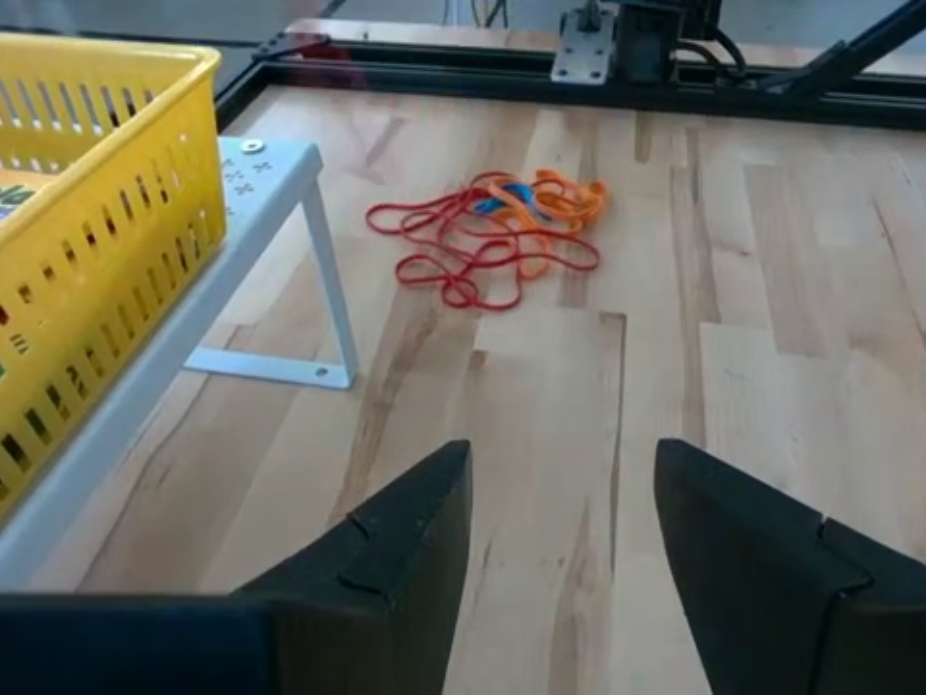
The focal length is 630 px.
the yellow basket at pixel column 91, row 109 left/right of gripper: left
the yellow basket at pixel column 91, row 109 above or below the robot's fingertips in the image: above
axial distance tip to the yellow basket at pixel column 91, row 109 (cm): 10.5
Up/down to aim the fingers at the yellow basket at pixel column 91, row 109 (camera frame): up
